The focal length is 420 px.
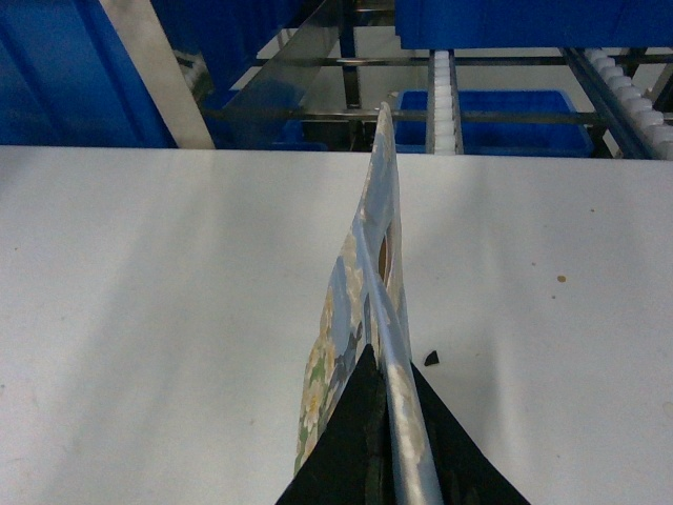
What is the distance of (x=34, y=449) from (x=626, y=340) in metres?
0.331

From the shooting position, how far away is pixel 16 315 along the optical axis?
0.938ft

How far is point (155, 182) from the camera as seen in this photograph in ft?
1.138

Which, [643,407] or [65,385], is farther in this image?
[65,385]

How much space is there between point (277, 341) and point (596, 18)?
0.653 metres

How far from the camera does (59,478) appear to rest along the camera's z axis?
221 mm

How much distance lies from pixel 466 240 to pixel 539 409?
112 millimetres

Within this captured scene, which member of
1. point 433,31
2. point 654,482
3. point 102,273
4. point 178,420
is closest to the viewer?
point 654,482

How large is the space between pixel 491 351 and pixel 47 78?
0.472m

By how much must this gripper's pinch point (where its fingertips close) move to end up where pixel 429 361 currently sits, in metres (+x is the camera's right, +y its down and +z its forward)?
(0.036, 0.032, 0.129)

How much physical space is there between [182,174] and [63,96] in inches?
7.44

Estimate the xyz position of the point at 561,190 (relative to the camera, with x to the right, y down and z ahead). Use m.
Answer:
(0.150, -0.050, 0.292)

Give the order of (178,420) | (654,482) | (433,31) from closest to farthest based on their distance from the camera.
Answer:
(654,482), (178,420), (433,31)

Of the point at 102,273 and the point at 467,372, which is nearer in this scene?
the point at 467,372

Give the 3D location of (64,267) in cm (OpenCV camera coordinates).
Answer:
(-20.8, 0.4, 30.6)

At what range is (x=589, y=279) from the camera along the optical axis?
0.251 meters

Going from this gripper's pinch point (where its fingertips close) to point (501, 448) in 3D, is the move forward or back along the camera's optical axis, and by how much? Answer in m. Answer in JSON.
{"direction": "forward", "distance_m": 0.100}

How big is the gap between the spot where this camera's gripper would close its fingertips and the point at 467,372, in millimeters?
140

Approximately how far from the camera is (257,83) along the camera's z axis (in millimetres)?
491

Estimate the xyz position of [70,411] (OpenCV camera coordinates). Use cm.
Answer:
(-16.1, 8.7, 24.2)

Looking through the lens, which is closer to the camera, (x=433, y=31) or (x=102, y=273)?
(x=102, y=273)

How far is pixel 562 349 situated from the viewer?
0.227 meters

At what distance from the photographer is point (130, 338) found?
266mm

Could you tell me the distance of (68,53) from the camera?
381 mm

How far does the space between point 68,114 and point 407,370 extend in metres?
0.495

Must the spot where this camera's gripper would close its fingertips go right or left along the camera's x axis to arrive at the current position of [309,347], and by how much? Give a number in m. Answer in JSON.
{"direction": "left", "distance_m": 0.031}

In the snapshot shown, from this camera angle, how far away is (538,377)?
219 millimetres
